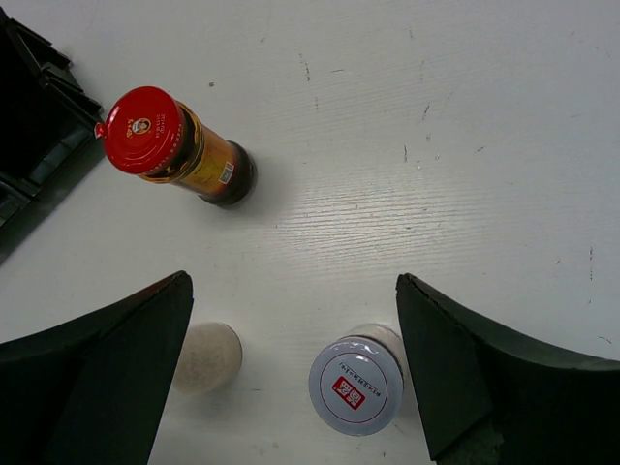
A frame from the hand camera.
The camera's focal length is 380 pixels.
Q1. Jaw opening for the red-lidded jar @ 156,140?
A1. 5.7 cm

